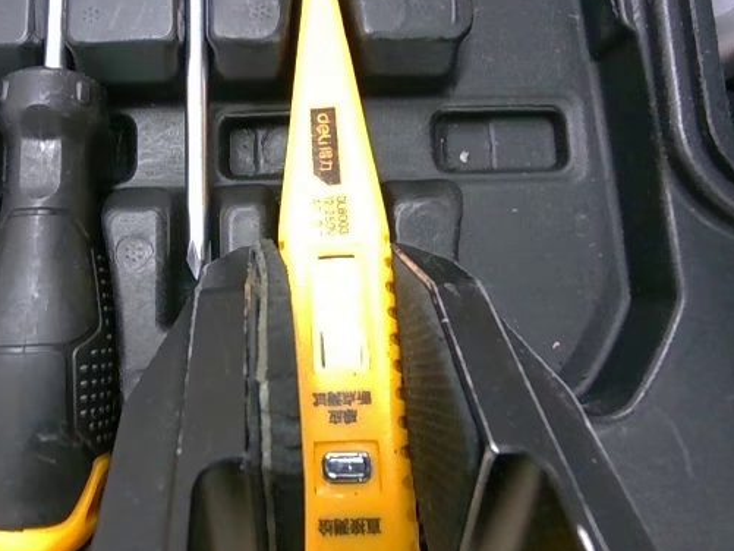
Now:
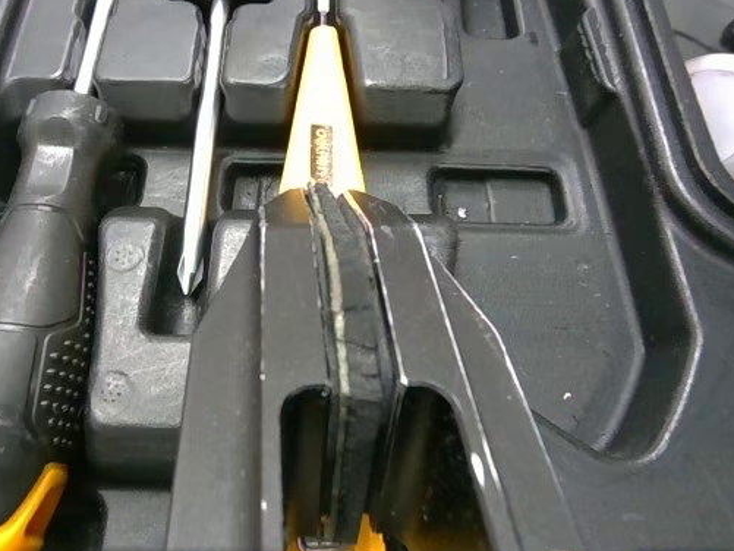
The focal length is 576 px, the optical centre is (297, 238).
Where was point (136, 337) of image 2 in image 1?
[158, 335]
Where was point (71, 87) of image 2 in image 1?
[42, 53]
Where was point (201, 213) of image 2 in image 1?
[203, 191]
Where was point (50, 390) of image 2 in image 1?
[86, 399]
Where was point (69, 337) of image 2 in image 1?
[94, 346]
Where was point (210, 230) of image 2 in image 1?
[211, 212]
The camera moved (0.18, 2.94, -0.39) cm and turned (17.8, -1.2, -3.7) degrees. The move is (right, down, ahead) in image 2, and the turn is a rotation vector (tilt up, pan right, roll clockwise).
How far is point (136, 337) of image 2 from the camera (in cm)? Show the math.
In image 1: (158, 335)
Lens distortion: small
Corrected for the turn = (158, 335) rotated by (-17.8, 1.2, 3.7) degrees = (144, 524)
Shift in y = 524 - 337 = 187 px
Pixels from centre = 524 - 238 = 286 px
Depth = (focal length * move down - pixels from centre * move ahead) / shift = (576 * 2.94 - 286 * (-0.39)) / 187 = (1693.44 - (-111.54)) / 187 = 1804.98 / 187 = 9.7 cm
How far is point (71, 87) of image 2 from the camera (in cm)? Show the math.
In image 1: (42, 53)
Lens distortion: small
Corrected for the turn = (42, 53) rotated by (-17.8, 1.2, 3.7) degrees = (75, 224)
Shift in y = 224 - 87 = 137 px
Pixels from centre = 224 - 238 = -14 px
Depth = (focal length * move down - pixels from centre * move ahead) / shift = (576 * 2.94 - (-14) * (-0.39)) / 137 = (1693.44 - 5.46) / 137 = 1687.98 / 137 = 12.3 cm
